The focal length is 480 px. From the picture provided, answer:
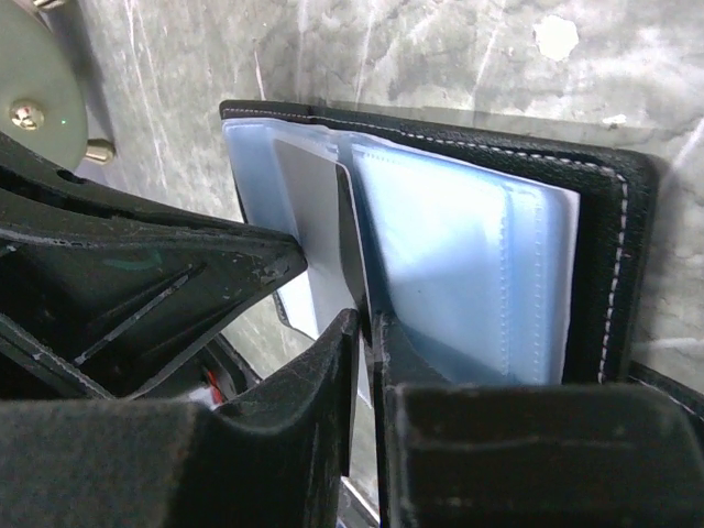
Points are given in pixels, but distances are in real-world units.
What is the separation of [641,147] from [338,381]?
2.60 inches

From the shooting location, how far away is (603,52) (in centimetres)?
7.1

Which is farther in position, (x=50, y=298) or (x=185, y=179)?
(x=185, y=179)

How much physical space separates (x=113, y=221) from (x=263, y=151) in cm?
5.2

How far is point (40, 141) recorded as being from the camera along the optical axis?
1.334 ft

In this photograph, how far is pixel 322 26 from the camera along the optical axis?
129mm

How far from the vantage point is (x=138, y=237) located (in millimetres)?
149

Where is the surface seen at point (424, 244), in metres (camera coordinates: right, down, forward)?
(0.018, -0.005, 0.115)

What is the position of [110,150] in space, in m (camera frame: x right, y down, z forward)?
(-0.231, -0.110, 0.475)

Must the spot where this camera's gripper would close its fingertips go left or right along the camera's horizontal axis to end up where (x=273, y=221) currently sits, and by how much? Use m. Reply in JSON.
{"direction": "left", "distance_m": 0.035}

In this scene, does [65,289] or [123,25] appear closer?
[65,289]

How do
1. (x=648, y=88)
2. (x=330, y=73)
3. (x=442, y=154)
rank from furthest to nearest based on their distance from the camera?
(x=330, y=73) > (x=442, y=154) > (x=648, y=88)

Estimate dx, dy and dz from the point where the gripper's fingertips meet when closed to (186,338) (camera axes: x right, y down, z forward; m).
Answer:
(-0.064, 0.008, 0.024)

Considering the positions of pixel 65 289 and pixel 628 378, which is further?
pixel 65 289

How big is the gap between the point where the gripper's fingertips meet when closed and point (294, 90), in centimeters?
7.7

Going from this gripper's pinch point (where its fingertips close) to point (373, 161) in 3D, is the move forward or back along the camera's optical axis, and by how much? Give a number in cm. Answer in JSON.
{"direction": "back", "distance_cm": 3.1}

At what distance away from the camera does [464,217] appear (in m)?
0.099

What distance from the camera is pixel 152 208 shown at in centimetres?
16.8

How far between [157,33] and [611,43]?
0.768ft

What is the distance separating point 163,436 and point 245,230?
14.2 cm

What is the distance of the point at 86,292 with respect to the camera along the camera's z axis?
0.506 feet

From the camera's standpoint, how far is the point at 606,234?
76 millimetres

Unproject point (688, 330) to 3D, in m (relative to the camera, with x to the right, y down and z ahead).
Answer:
(0.057, 0.011, 0.077)

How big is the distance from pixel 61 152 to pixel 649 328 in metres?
0.470

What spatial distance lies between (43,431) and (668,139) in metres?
0.083

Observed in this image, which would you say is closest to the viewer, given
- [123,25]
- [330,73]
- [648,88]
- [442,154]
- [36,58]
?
[648,88]

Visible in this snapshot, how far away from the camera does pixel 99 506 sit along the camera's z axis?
1.24 inches
